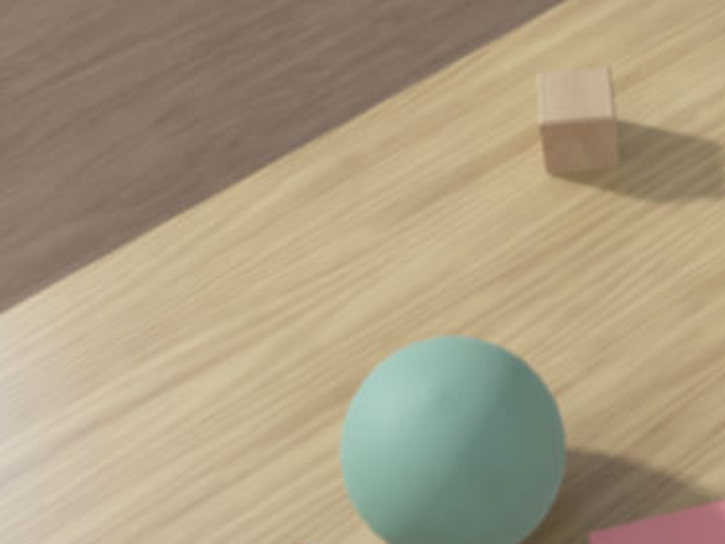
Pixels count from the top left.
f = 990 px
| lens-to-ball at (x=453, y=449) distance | 22.4 centimetres |
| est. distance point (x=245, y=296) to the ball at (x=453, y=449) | 13.0 centimetres |
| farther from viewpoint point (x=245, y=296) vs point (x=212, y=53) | Point (x=212, y=53) |
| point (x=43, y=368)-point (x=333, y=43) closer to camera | Point (x=43, y=368) |
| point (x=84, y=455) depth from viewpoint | 31.3 centimetres |
